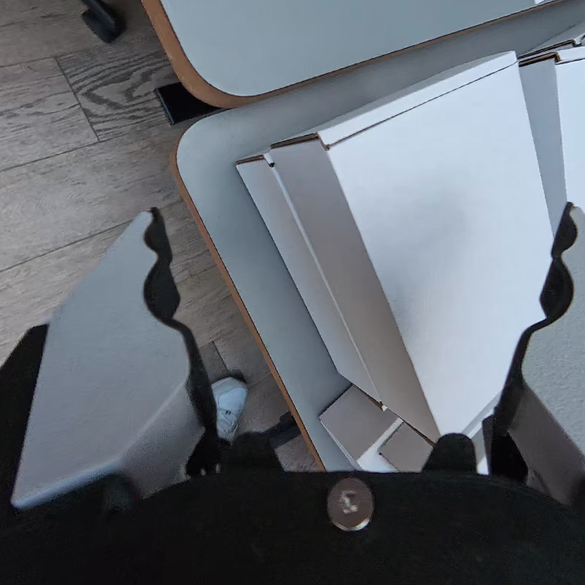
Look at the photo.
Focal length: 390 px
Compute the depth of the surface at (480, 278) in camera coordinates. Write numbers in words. One hundred sixty-eight millimetres
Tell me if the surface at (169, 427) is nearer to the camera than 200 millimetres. Yes
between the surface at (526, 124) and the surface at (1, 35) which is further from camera The surface at (1, 35)
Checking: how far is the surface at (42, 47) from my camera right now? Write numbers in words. Seven hundred fifty-eight millimetres
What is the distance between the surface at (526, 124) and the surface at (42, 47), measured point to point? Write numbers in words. Nine hundred six millimetres
